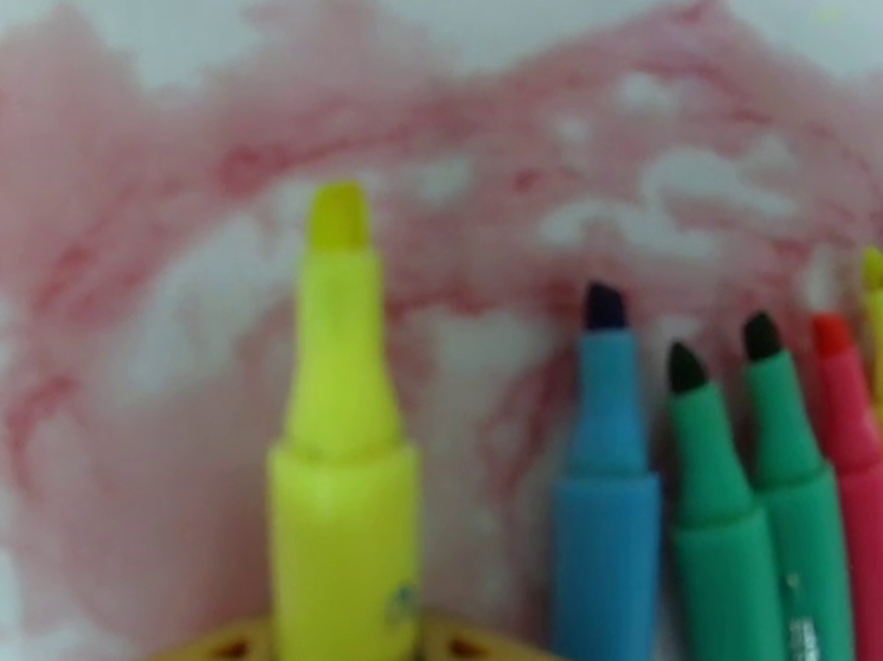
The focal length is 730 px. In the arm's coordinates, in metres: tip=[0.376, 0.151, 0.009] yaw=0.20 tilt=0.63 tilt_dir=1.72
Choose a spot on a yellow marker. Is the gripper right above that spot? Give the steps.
Yellow marker: pixel (340, 492)
Where the gripper would land: (377, 654)
Gap right in the picture: about -0.005 m
Gap up in the picture: about 0.026 m
Picture right, in the arm's axes = (cos(yaw), sin(yaw)) = (cos(0.20), sin(0.20)) = (0.980, 0.199)
Picture up, in the arm's axes = (-sin(yaw), cos(yaw)) = (-0.199, 0.980)
Move = gap right * picture right + gap up * picture up = -0.005 * (0.980, 0.199) + 0.026 * (-0.199, 0.980) = (-0.010, 0.024) m
Goal = tip + move = (0.376, 0.151) + (-0.010, 0.024) = (0.366, 0.175) m
Distance to move = sqrt((-0.010)^2 + 0.024^2) = 0.026 m
Lined up (within 0.02 m)? 0.026 >= 0.02, so no
